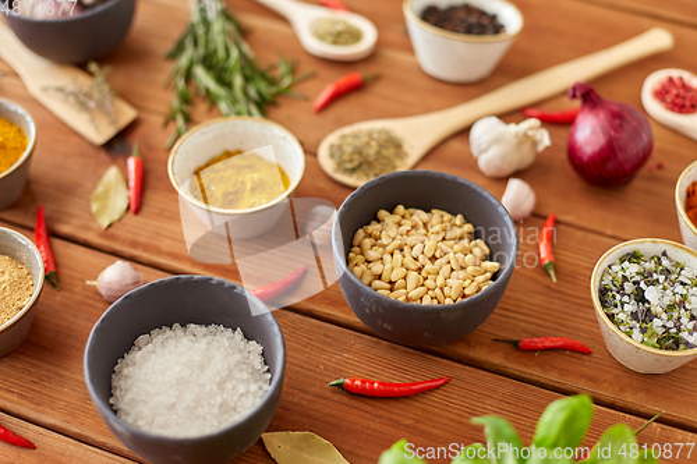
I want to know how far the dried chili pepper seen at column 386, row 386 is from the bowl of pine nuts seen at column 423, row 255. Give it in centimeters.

8.0 cm

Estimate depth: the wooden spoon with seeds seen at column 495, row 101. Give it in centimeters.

63.4 cm

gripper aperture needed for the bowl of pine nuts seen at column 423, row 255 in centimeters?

10.8 cm

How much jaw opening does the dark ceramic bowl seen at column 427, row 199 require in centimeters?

10.7 cm

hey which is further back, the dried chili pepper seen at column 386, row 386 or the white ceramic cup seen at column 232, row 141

the white ceramic cup

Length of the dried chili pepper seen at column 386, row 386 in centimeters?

6.8 cm

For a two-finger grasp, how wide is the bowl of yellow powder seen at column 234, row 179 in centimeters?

9.6 cm

